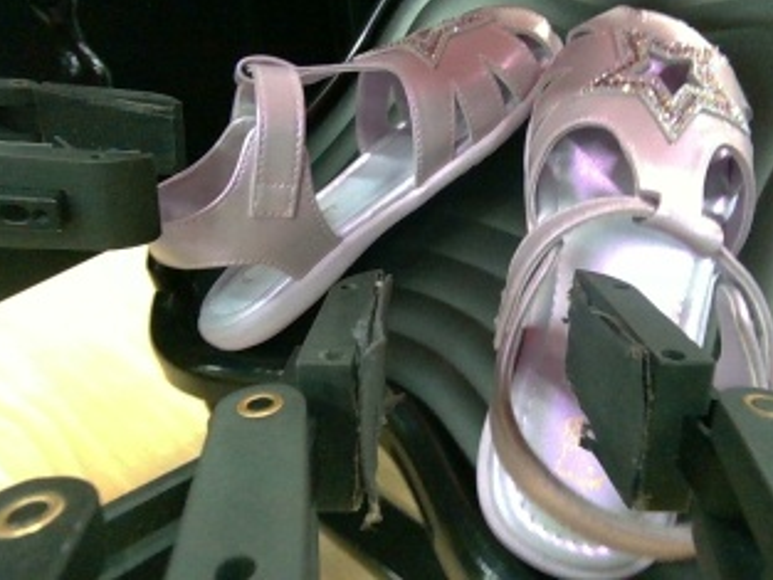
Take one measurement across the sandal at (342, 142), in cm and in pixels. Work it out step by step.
Actual size ≈ 6.9 cm
Endpoints: (269, 57), (404, 214)
Size in pixels = √((404 − 269)² + (214 − 57)²) = 207 px
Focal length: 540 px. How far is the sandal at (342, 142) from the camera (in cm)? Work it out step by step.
Distance = focal length × actual size ÷ size in pixels = 540 × 6.9 ÷ 207 = 18.0 cm
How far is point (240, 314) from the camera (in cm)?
19.4
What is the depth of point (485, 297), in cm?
19.9
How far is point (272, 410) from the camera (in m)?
0.068
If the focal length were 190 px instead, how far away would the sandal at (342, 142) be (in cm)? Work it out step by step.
Distance = focal length × actual size ÷ size in pixels = 190 × 6.9 ÷ 207 = 6.3 cm
